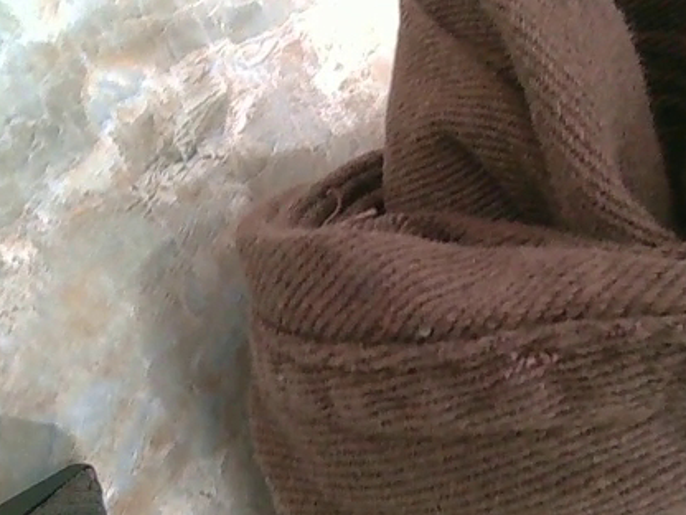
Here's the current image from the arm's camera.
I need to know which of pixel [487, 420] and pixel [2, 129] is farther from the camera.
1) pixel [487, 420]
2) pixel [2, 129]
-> 2
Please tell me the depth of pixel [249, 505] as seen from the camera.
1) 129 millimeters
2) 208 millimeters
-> 1
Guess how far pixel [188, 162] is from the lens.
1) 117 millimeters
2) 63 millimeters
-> 1
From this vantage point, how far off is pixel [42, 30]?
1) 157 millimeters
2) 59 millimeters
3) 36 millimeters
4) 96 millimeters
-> 4
